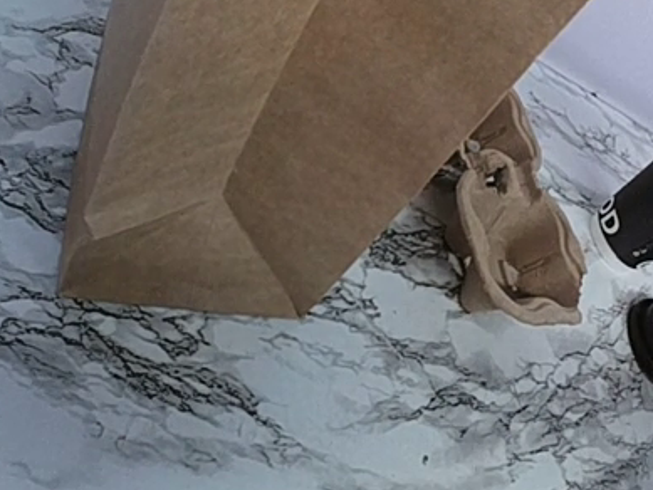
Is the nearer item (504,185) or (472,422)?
(472,422)

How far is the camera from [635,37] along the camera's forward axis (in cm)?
58.4

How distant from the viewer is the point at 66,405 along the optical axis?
20.6 centimetres

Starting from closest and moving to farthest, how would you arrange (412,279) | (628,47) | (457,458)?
(457,458) < (412,279) < (628,47)

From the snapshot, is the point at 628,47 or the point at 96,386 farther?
the point at 628,47

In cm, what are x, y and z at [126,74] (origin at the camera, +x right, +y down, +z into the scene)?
(-5.2, -4.4, 13.6)

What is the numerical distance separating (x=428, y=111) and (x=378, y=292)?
0.162m

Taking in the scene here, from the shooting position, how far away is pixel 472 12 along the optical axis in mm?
136

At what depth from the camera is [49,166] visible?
250 mm

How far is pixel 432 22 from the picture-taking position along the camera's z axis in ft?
0.472

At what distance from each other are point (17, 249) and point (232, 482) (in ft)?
0.449

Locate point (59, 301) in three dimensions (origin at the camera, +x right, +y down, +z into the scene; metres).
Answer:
(-0.115, 0.023, 0.224)

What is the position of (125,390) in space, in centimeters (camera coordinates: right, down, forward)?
(-8.4, 5.9, 22.0)

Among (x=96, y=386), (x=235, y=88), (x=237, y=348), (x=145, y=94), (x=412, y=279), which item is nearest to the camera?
(x=145, y=94)

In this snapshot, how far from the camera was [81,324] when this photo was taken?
8.84 inches

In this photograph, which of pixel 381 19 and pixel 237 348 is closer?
pixel 381 19

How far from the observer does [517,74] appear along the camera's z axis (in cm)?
14.0

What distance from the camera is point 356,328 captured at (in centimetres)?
29.3

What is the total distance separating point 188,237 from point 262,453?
98 mm

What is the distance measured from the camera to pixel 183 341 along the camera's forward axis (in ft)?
0.801

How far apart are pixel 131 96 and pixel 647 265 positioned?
50.7 cm

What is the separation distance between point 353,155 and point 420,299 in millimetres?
155

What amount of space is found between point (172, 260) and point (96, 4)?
0.634 ft
